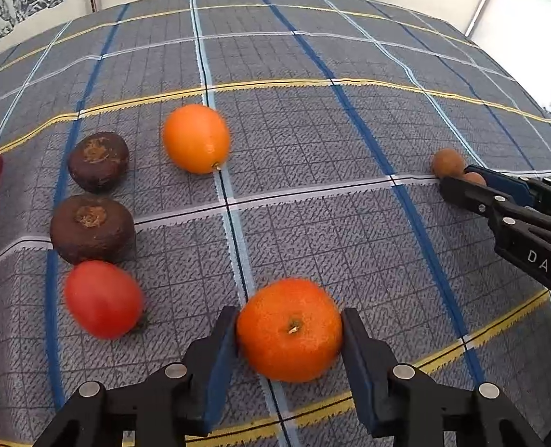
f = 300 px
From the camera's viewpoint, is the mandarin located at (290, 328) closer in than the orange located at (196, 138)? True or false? true
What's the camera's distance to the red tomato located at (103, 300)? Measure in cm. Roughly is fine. As far as I can tell, the red tomato located at (103, 300) is 10 centimeters from the camera.
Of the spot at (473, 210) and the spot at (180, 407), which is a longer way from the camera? Of the spot at (473, 210) and the spot at (180, 407), the more distant from the viewpoint is the spot at (473, 210).
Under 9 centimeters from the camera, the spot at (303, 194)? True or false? false
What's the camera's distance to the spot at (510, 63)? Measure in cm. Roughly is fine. In camera coordinates, the spot at (510, 63) has a depth of 54 centimeters.
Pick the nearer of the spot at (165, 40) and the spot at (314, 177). Between the spot at (165, 40) and the spot at (314, 177), the one more in the foreground is the spot at (314, 177).
